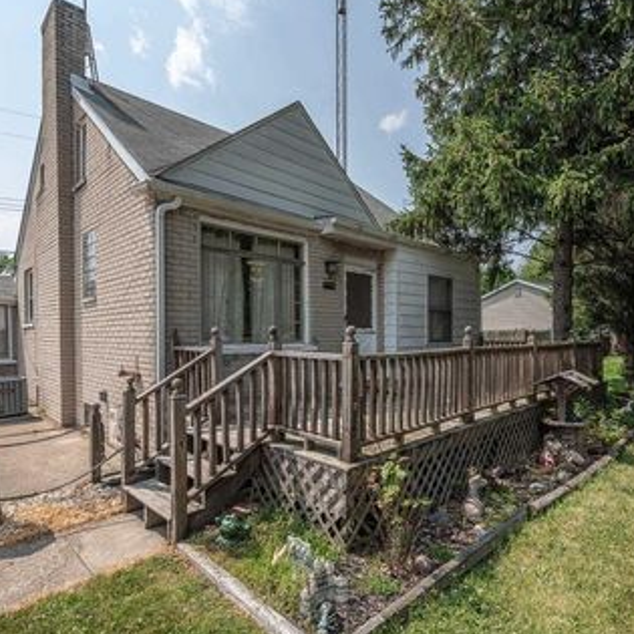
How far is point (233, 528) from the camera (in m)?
3.88
